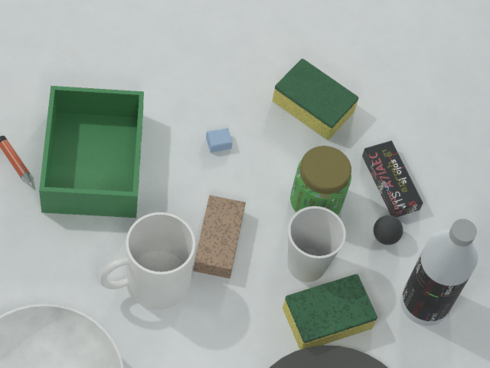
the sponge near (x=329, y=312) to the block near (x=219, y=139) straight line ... 1 ft.
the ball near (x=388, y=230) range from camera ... 5 ft.
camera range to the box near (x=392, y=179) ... 5 ft.
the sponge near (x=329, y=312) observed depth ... 5 ft.
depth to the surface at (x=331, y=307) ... 5 ft.
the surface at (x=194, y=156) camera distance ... 6 ft.
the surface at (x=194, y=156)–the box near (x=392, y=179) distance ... 1 ft.
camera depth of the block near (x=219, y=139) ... 6 ft.
